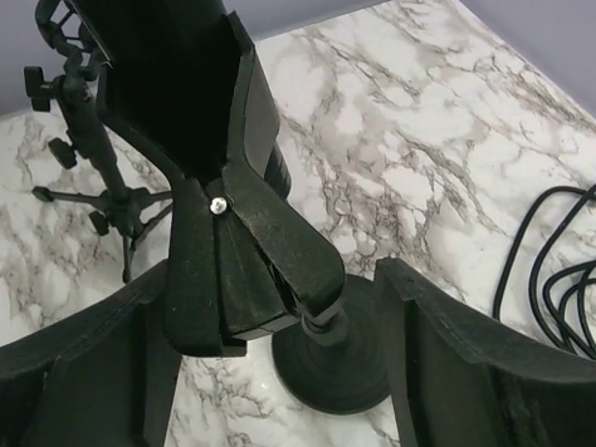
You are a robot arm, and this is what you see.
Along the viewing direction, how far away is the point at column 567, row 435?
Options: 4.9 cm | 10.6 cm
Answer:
4.9 cm
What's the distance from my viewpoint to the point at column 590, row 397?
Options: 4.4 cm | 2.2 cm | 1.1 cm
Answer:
4.4 cm
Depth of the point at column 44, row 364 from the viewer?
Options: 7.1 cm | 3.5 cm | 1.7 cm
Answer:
7.1 cm
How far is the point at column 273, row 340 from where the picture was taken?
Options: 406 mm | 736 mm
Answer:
406 mm
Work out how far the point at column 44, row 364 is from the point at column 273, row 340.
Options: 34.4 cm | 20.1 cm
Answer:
34.4 cm
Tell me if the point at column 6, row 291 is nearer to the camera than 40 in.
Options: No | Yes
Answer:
Yes
